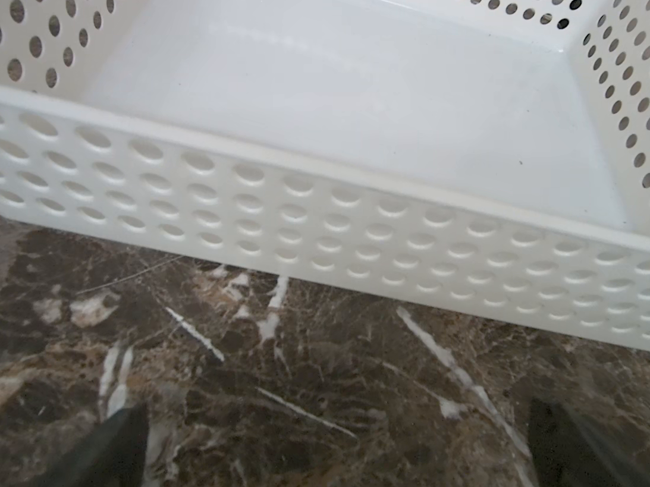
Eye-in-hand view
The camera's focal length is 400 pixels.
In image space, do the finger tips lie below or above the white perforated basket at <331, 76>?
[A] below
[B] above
A
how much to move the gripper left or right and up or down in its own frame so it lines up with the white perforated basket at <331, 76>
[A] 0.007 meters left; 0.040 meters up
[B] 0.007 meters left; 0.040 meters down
A
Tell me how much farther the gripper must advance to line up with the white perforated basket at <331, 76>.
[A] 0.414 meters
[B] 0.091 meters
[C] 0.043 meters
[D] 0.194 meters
D
